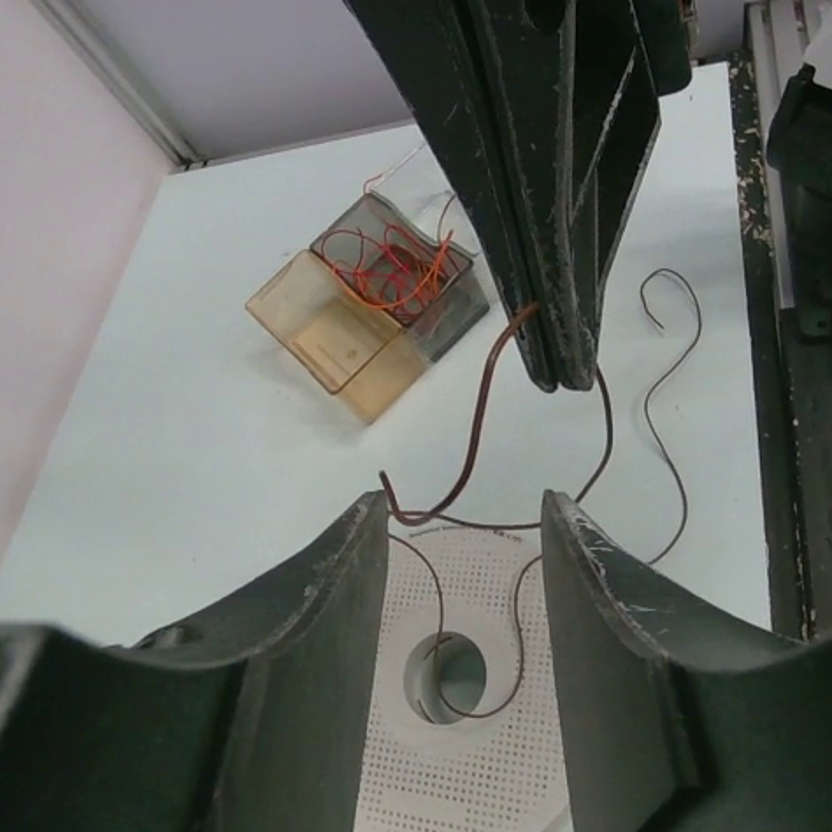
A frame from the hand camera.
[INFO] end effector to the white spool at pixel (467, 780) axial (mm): 10
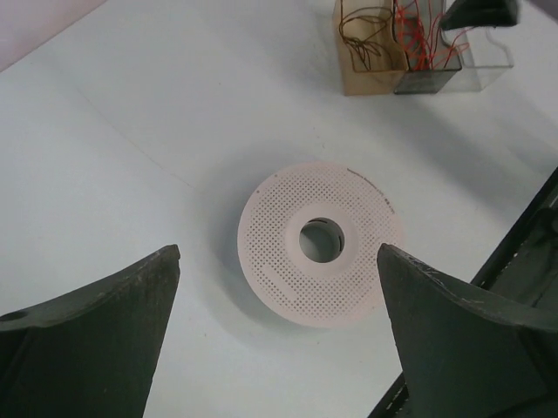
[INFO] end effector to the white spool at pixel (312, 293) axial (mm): 93
